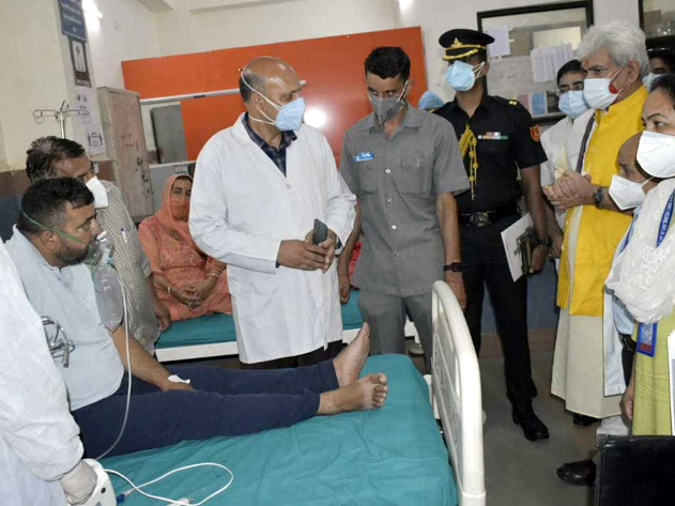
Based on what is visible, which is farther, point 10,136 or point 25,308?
point 10,136

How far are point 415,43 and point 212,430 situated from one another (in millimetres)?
4762

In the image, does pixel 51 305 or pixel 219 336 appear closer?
pixel 51 305

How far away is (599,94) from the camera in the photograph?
2440 millimetres

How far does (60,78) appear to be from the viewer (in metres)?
4.28

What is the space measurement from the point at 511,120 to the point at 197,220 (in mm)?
1523

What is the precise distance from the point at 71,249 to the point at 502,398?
8.03ft

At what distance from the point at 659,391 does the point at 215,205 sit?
1593mm

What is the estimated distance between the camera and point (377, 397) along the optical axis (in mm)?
2135

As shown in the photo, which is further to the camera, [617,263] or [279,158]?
[279,158]

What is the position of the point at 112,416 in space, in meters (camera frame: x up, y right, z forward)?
(-0.54, -0.74, 2.07)

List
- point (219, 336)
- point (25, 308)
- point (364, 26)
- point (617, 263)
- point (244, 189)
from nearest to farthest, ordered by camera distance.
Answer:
point (25, 308) < point (617, 263) < point (244, 189) < point (219, 336) < point (364, 26)

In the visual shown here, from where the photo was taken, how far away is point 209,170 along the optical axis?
2.40m

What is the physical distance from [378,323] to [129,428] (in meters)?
1.17

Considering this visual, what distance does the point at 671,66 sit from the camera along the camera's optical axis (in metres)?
3.55

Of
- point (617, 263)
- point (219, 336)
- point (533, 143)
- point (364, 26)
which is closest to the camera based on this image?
point (617, 263)

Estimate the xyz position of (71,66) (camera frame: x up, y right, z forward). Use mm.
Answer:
(1322, -1891, 4443)

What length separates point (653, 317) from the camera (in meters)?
1.72

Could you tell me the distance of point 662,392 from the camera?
5.67ft

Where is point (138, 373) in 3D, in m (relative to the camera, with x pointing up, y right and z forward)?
(-0.46, -0.76, 2.39)

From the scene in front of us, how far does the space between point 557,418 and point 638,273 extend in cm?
172

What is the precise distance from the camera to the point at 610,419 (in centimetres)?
254

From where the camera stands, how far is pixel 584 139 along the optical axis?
2.55m
